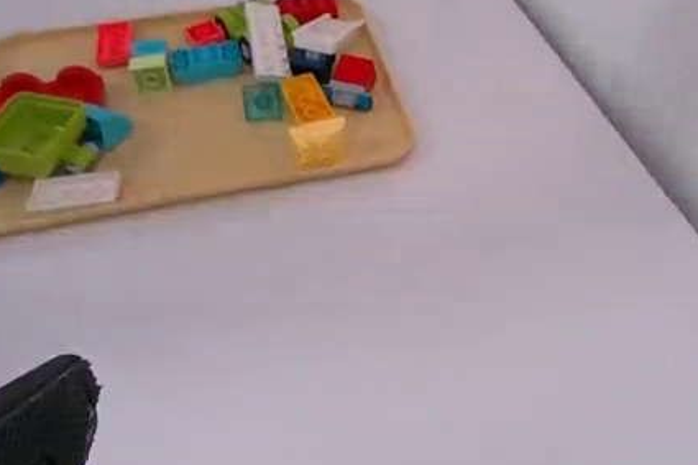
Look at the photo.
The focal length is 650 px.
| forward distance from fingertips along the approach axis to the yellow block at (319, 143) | 0.41 m |
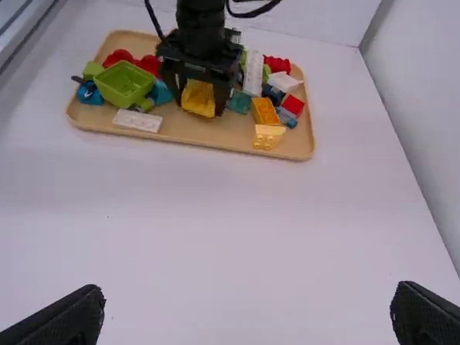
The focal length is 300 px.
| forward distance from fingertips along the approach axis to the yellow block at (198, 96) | 0.41 m |
